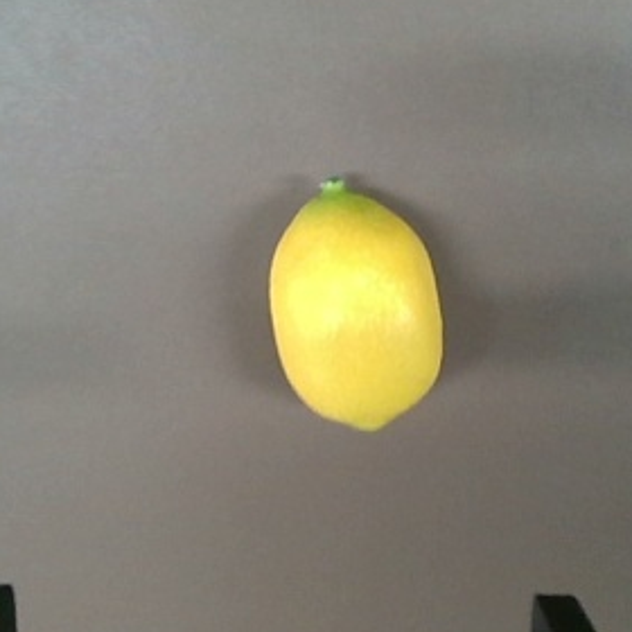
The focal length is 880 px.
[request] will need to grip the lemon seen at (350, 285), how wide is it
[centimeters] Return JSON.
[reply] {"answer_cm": 5.8}
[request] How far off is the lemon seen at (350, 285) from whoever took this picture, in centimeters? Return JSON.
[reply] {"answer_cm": 29.9}
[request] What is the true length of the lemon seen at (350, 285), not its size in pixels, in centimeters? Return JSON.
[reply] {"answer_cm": 9.0}
